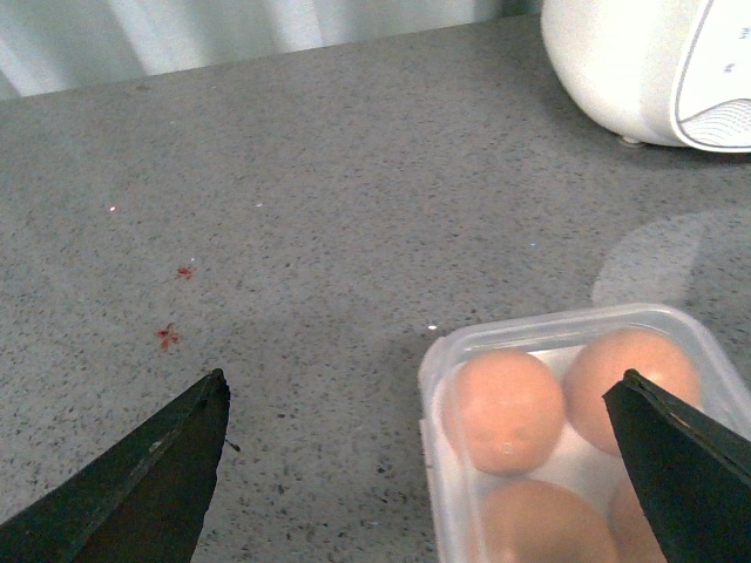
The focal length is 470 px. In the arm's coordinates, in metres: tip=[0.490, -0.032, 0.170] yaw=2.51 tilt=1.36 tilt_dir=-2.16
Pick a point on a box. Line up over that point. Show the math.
Box: pixel (721, 384)
Spot straight below the gripper: (434, 503)
Offset right in the image ≈ 0.089 m
Offset up in the image ≈ 0.023 m
Image right, in the arm's axes = (cos(yaw), sin(yaw)) = (cos(2.51), sin(2.51)) = (-0.807, 0.590)
Image up, in the arm's axes = (-sin(yaw), cos(yaw)) = (-0.590, -0.807)
Move = offset right × image right + offset up × image up = 0.089 × (-0.807, 0.590) + 0.023 × (-0.590, -0.807) = (-0.085, 0.034) m
Target = tip + move = (0.490, -0.032) + (-0.085, 0.034) = (0.405, 0.002) m
Distance to move = √((-0.085)² + 0.034²) = 0.092 m
Lined up already (within 0.02 m)? 0.092 ≥ 0.02, so no
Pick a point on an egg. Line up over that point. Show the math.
Egg: pixel (505, 413)
Spot straight below the gripper: (434, 503)
Offset right in the image ≈ 0.025 m
Offset up in the image ≈ 0.021 m
Image right, in the arm's axes = (cos(yaw), sin(yaw)) = (cos(2.51), sin(2.51)) = (-0.807, 0.590)
Image up, in the arm's axes = (-sin(yaw), cos(yaw)) = (-0.590, -0.807)
Move = offset right × image right + offset up × image up = 0.025 × (-0.807, 0.590) + 0.021 × (-0.590, -0.807) = (-0.033, -0.002) m
Target = tip + move = (0.490, -0.032) + (-0.033, -0.002) = (0.457, -0.034) m
Distance to move = √((-0.033)² + (-0.002)²) = 0.033 m
Lined up already (within 0.02 m)? 0.033 ≥ 0.02, so no
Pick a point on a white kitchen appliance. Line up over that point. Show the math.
White kitchen appliance: pixel (658, 69)
Spot straight below the gripper: (434, 503)
Offset right in the image ≈ 0.139 m
Offset up in the image ≈ 0.197 m
Image right, in the arm's axes = (cos(yaw), sin(yaw)) = (cos(2.51), sin(2.51)) = (-0.807, 0.590)
Image up, in the arm's axes = (-sin(yaw), cos(yaw)) = (-0.590, -0.807)
Move = offset right × image right + offset up × image up = 0.139 × (-0.807, 0.590) + 0.197 × (-0.590, -0.807) = (-0.228, -0.077) m
Target = tip + move = (0.490, -0.032) + (-0.228, -0.077) = (0.262, -0.109) m
Distance to move = √((-0.228)² + (-0.077)²) = 0.241 m
Lined up already (within 0.02 m)? 0.241 ≥ 0.02, so no
